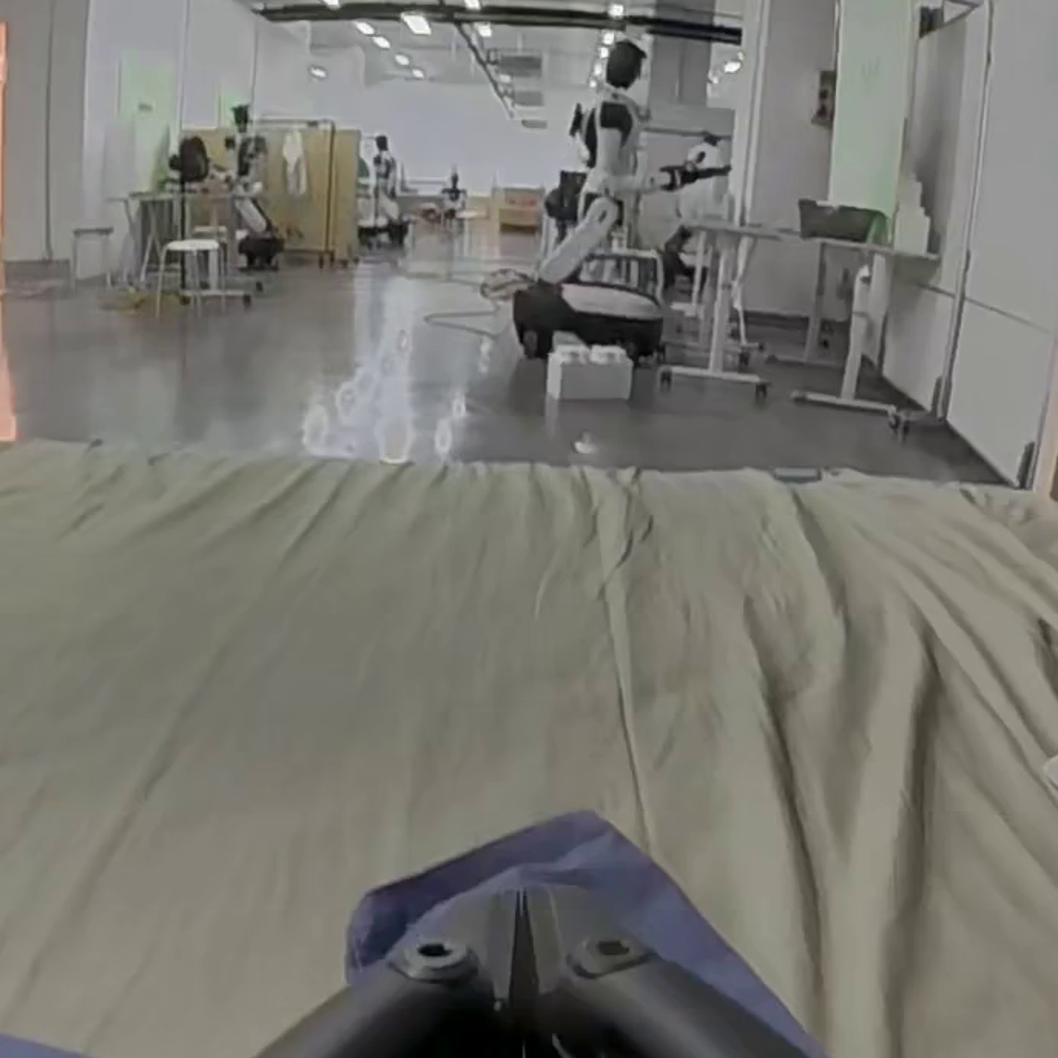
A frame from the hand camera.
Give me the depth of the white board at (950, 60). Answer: 313.4cm
